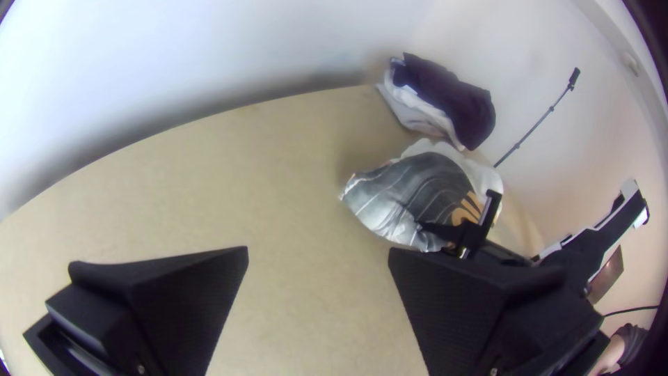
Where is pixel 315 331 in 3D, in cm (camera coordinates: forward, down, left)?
(22.7, 14.8, 0.2)

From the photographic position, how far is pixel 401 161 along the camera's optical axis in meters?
0.360

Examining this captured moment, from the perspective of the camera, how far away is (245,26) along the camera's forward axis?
1.383 feet

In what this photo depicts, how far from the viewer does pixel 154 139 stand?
29.0 centimetres

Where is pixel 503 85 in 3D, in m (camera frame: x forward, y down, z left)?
(0.900, -0.571, -0.996)

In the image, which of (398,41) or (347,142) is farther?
(398,41)

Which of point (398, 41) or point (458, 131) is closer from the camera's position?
point (458, 131)

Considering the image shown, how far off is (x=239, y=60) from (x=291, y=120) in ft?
0.823

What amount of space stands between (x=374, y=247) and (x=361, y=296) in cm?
7.2

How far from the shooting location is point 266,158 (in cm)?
33.8

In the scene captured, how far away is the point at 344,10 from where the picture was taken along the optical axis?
54.0 centimetres

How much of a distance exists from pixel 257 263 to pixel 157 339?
21.3cm

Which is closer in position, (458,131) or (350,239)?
(350,239)

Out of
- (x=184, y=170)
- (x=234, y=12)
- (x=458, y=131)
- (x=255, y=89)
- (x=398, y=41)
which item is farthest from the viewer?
(x=398, y=41)

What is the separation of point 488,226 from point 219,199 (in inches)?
12.53

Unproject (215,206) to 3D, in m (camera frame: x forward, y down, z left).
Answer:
(0.271, 0.016, 0.122)

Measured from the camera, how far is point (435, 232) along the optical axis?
0.874 ft

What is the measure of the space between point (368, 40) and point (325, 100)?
45.3cm

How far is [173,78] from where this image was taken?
15.99 inches

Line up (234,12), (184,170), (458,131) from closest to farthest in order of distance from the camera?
(184,170) → (234,12) → (458,131)

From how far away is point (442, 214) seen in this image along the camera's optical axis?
0.296 metres

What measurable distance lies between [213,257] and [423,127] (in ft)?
1.861

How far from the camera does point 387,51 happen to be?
84.0 centimetres
